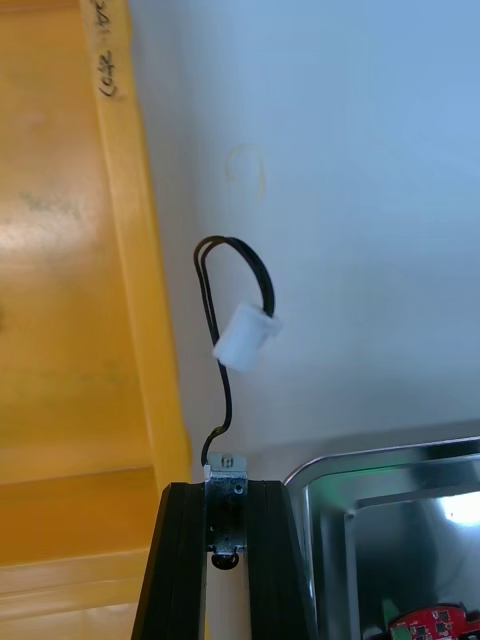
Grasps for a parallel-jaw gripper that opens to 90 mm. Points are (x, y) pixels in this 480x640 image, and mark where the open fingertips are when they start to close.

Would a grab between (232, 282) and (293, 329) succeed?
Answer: No

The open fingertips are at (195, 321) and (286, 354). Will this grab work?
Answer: Yes

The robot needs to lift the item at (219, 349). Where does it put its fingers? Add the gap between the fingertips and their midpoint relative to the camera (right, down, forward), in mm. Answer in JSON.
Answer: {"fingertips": [[212, 310], [276, 353]], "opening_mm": 46, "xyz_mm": [9, 13, 231]}

